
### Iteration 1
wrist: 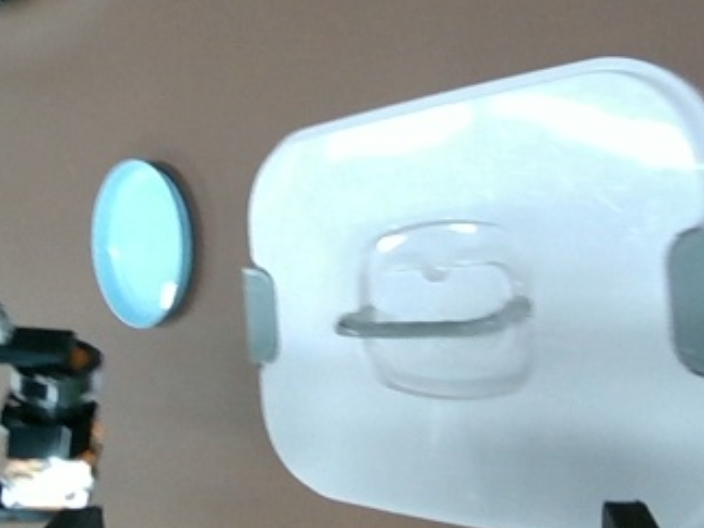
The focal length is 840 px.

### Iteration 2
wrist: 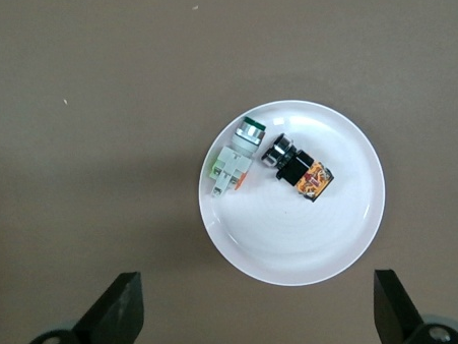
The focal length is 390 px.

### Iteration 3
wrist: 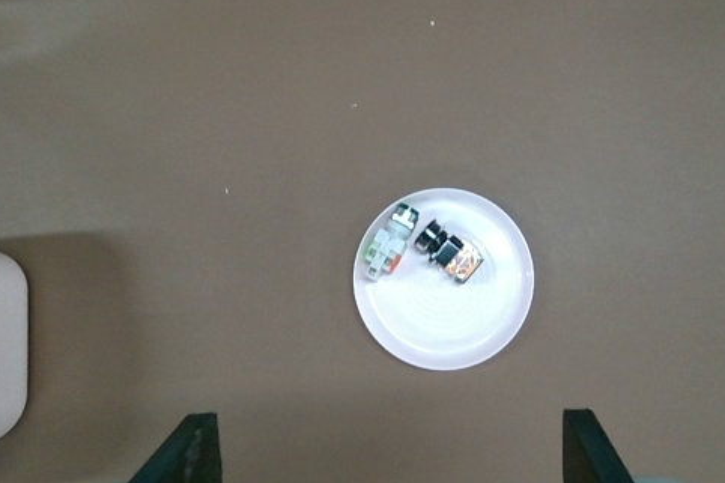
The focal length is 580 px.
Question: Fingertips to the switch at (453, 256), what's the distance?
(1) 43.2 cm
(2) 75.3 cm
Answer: 1

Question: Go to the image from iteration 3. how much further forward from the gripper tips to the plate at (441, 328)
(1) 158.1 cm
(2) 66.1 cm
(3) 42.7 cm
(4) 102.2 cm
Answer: 3

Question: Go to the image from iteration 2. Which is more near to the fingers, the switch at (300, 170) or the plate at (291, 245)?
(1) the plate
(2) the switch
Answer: 2

